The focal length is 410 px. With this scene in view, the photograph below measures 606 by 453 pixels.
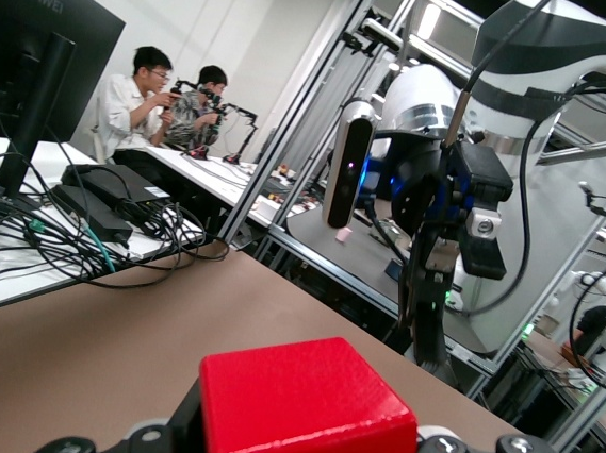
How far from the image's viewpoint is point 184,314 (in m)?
0.789

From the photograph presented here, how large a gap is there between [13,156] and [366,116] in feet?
2.379

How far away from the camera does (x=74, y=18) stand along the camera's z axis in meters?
0.819

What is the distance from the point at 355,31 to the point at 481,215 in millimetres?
993

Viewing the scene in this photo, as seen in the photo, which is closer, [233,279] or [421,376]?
[233,279]

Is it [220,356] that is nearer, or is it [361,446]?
[361,446]

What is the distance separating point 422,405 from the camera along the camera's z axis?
993 millimetres

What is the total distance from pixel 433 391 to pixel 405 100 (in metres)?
0.967

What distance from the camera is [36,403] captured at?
1.474 ft

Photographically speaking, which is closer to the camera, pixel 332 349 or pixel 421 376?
pixel 332 349

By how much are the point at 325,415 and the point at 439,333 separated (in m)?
0.250

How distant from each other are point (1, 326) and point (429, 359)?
20.50 inches

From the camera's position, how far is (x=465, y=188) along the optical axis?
0.941 feet

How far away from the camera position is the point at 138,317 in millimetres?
697

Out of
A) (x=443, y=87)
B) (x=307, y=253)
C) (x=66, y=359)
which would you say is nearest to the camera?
(x=443, y=87)

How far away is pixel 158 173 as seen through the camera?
2171mm

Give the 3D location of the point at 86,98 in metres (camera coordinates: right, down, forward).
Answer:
(-0.514, -0.305, 0.997)

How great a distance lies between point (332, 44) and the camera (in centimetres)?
114.0

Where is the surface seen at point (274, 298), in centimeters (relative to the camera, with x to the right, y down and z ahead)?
(-7.7, 19.4, 110.9)

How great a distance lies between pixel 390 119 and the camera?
0.405 meters

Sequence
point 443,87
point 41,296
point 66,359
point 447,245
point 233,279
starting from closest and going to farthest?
point 447,245 < point 443,87 < point 66,359 < point 41,296 < point 233,279

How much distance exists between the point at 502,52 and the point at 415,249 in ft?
0.560

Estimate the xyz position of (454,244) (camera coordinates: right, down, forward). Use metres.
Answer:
(0.112, 0.013, 0.302)
